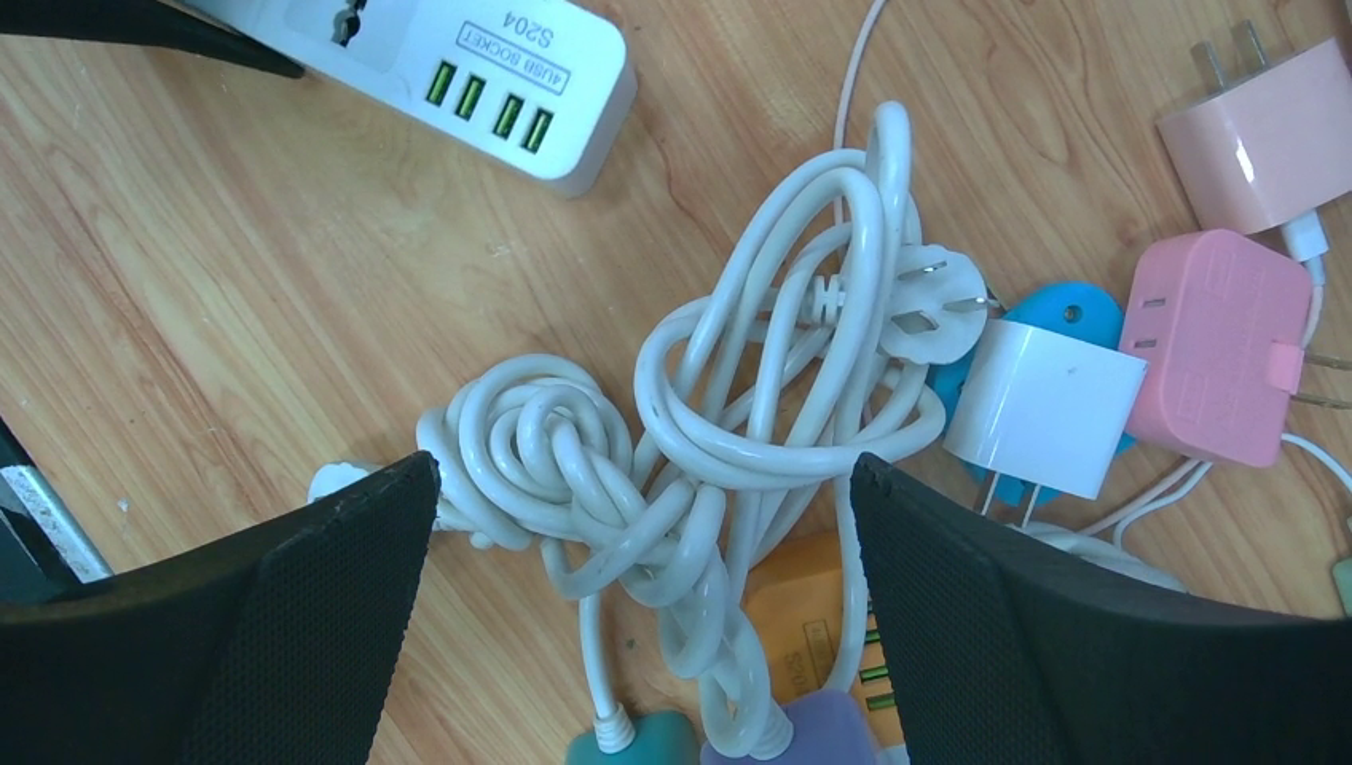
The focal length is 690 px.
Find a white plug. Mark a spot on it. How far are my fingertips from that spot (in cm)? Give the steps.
Where the fingertips would meet: pixel (642, 469), depth: about 14.9 cm
White plug: pixel (941, 303), depth: about 18.6 cm
Ahead = object depth - fingertip depth = 18.6 - 14.9 = 3.7 cm
Right of the fingertips: about 8.0 cm
Down from the fingertips: about -4.0 cm
Straight-line distance = sqrt(ahead^2 + right^2 + down^2) = sqrt(3.7^2 + 8.0^2 + (-4.0)^2) = 9.7 cm
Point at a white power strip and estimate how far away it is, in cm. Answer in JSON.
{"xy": [509, 70], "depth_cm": 19.7}
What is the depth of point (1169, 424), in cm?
19.5
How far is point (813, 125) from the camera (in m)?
0.224
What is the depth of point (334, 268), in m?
0.236
